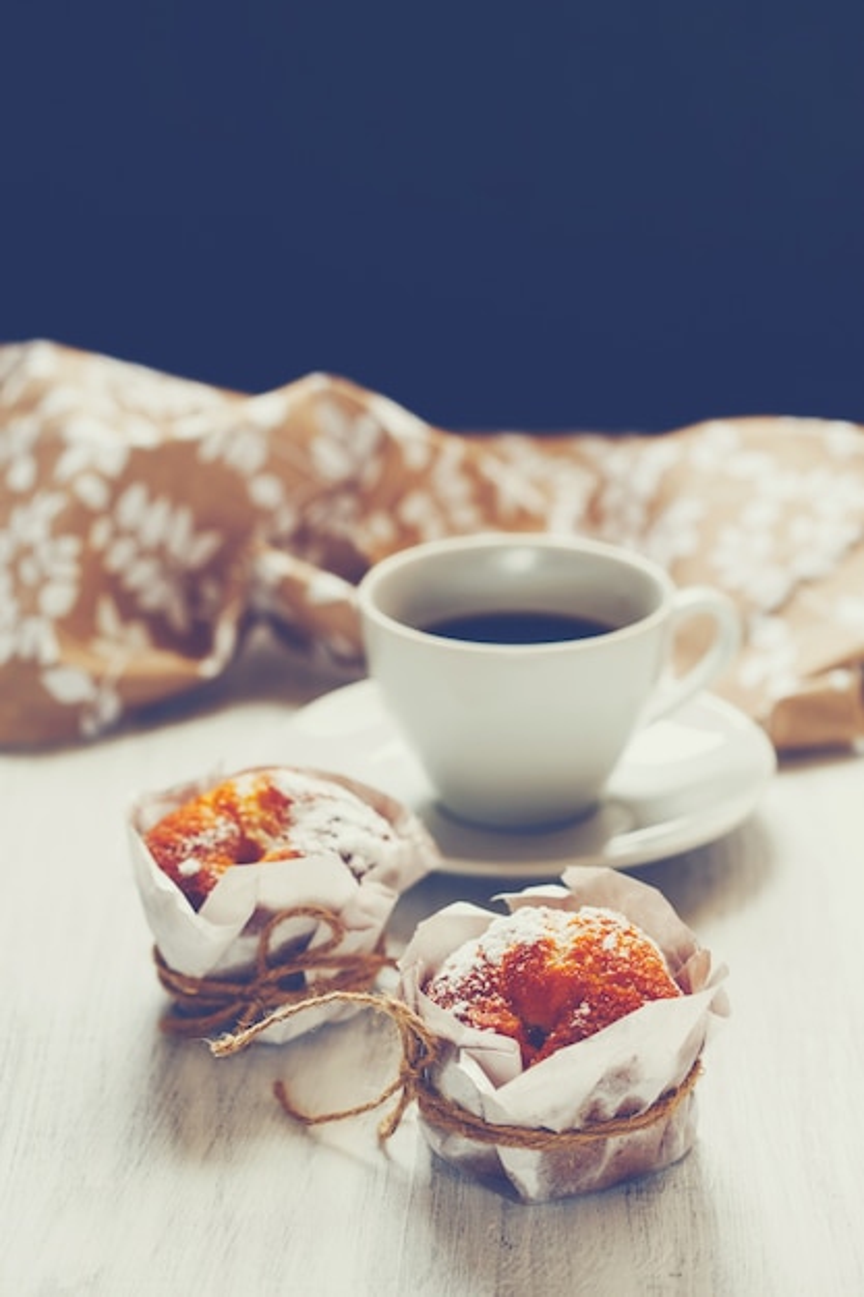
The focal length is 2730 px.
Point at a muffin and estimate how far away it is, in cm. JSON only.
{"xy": [564, 1032], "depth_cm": 65.7}
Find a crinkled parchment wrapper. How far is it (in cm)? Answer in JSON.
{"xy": [579, 1065], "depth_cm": 64.7}
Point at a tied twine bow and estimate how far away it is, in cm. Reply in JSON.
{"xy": [429, 1094], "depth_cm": 66.8}
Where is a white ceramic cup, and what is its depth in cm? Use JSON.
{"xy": [529, 690], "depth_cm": 78.4}
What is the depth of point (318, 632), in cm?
96.8
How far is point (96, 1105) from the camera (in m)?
0.71
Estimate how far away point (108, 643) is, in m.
0.96
